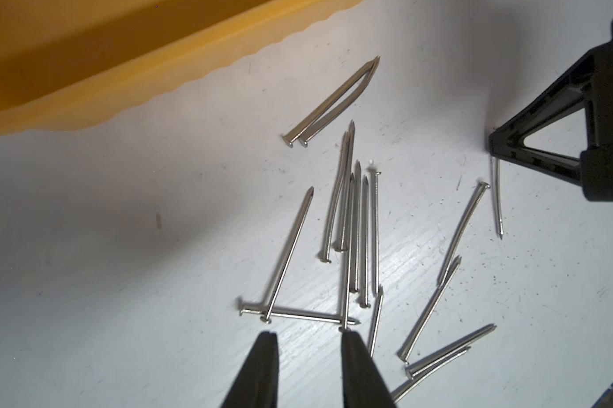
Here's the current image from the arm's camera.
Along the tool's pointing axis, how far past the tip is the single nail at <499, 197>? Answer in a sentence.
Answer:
Counting only the direction the gripper points, the single nail at <499, 197> is ahead of the jaw tips by 12.1 centimetres.
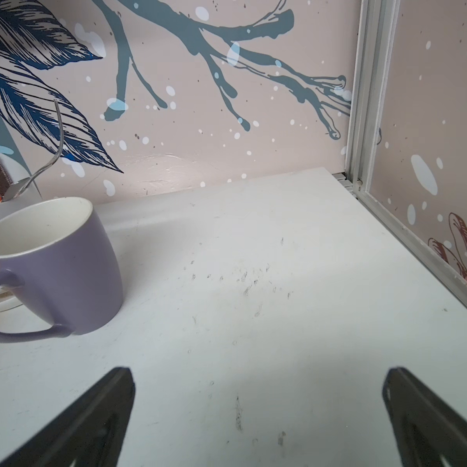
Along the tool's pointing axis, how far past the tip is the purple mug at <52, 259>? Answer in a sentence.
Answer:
Counting only the direction the gripper points, the purple mug at <52, 259> is ahead of the jaw tips by 10.6 centimetres.
